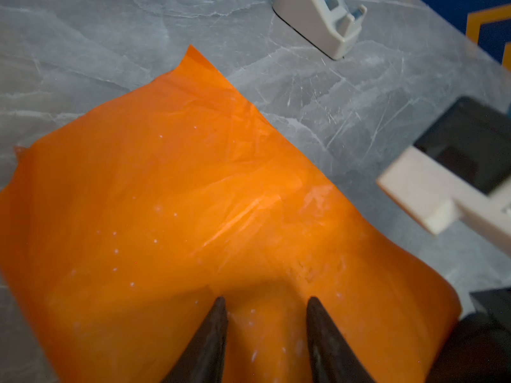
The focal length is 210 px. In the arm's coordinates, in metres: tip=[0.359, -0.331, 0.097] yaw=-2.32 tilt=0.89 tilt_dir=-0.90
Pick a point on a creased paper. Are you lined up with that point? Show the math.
Creased paper: pixel (168, 199)
Where the gripper would land, going straight down: (265, 312)
Offset right in the picture ~ -0.048 m
Offset up in the picture ~ 0.047 m
Picture right, in the arm's axes = (cos(yaw), sin(yaw)) = (cos(-2.32), sin(-2.32)) = (-0.681, -0.732)
Picture up, in the arm's axes = (-sin(yaw), cos(yaw)) = (0.732, -0.681)
Move = offset right * picture right + offset up * picture up = -0.048 * (-0.681, -0.732) + 0.047 * (0.732, -0.681) = (0.067, 0.003) m
New position = tip + move = (0.359, -0.331) + (0.067, 0.003) = (0.426, -0.328) m
Distance to move = sqrt(0.067**2 + 0.003**2) = 0.067 m
Lined up (within 0.02 m)? 0.067 >= 0.02, so no
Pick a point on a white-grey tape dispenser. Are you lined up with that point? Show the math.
White-grey tape dispenser: pixel (327, 26)
Where the gripper would land, going straight down: (265, 312)
Offset right in the picture ~ 0.087 m
Offset up in the picture ~ 0.283 m
Picture right, in the arm's axes = (cos(yaw), sin(yaw)) = (cos(-2.32), sin(-2.32)) = (-0.681, -0.732)
Picture up, in the arm's axes = (-sin(yaw), cos(yaw)) = (0.732, -0.681)
Move = offset right * picture right + offset up * picture up = 0.087 * (-0.681, -0.732) + 0.283 * (0.732, -0.681) = (0.148, -0.256) m
New position = tip + move = (0.359, -0.331) + (0.148, -0.256) = (0.507, -0.587) m
Distance to move = sqrt(0.148**2 + (-0.256)**2) = 0.296 m
Lined up (within 0.02 m)? 0.296 >= 0.02, so no
